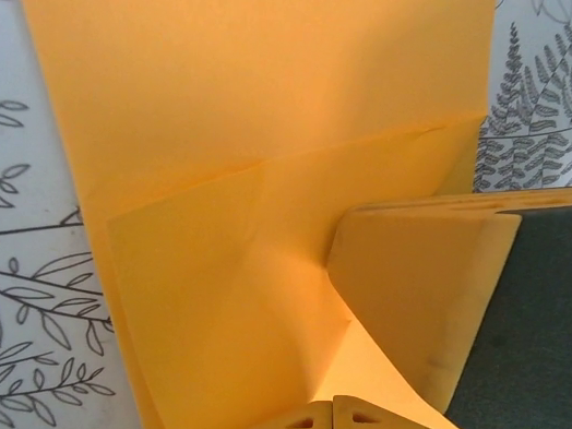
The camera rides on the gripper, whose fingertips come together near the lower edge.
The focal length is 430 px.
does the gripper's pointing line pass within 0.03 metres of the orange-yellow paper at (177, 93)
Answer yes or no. no
